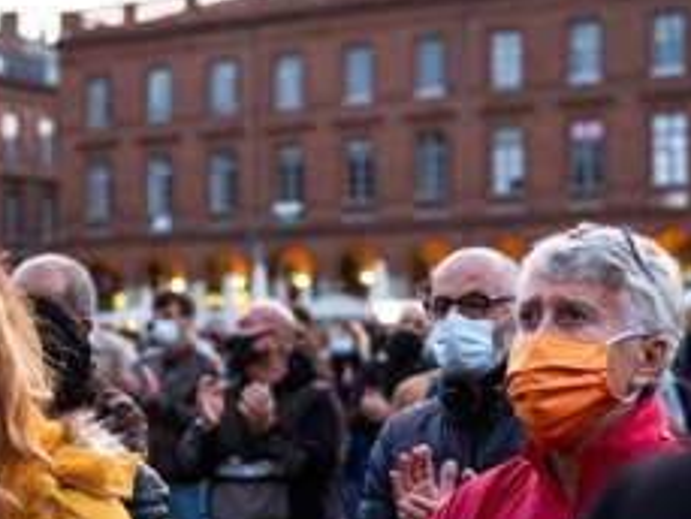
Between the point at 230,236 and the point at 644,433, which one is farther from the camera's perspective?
the point at 230,236

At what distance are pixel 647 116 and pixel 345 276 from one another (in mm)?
11394

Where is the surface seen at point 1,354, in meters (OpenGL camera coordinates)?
(-0.75, -0.21, -3.43)

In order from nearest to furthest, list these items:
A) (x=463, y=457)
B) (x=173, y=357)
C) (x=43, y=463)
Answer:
(x=43, y=463) → (x=463, y=457) → (x=173, y=357)

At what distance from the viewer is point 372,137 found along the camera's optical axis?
50789mm

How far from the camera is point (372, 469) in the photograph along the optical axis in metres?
5.59

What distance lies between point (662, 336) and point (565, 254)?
30 cm

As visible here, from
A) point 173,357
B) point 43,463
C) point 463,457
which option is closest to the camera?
point 43,463

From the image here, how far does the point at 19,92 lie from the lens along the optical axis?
6727 cm

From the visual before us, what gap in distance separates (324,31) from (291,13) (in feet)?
4.32

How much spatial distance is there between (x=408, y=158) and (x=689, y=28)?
971 cm

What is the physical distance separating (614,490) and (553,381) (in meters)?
1.96

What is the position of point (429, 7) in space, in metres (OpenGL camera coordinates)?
(2.60, 7.76, -49.32)

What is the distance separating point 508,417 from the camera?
5452mm

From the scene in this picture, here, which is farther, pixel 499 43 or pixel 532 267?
pixel 499 43

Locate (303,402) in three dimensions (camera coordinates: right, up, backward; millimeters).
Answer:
(-199, -676, -7421)

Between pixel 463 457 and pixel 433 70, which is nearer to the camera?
pixel 463 457

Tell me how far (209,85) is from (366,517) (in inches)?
1915

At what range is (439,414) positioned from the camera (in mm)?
5637

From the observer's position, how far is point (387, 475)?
18.1 ft

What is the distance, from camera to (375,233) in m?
50.8

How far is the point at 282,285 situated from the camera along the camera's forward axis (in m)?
53.1

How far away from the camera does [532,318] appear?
379 centimetres
